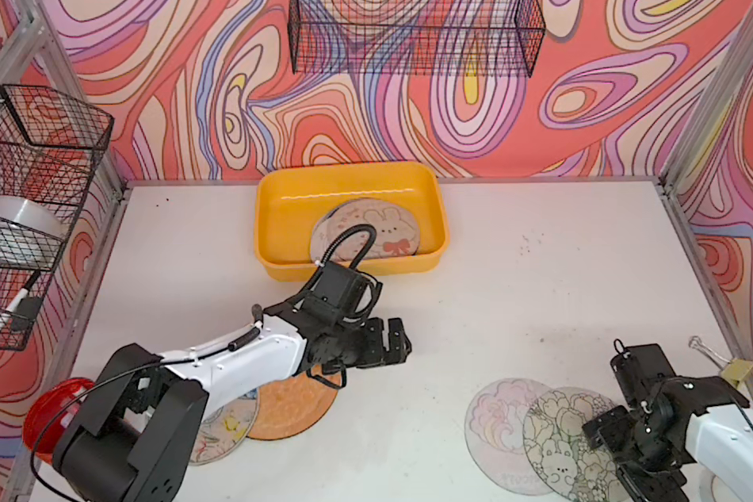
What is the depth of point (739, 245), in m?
1.049
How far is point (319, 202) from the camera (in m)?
1.193
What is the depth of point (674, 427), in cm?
60.6
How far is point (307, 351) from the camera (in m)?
0.661
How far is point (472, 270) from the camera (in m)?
1.081
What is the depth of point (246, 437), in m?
0.881
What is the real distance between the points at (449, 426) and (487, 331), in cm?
18.8
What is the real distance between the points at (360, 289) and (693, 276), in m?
0.694
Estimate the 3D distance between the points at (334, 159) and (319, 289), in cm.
54.3
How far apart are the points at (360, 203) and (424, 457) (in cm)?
51.3
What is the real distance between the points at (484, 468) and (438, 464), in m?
0.068
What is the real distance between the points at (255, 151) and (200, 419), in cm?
80.6
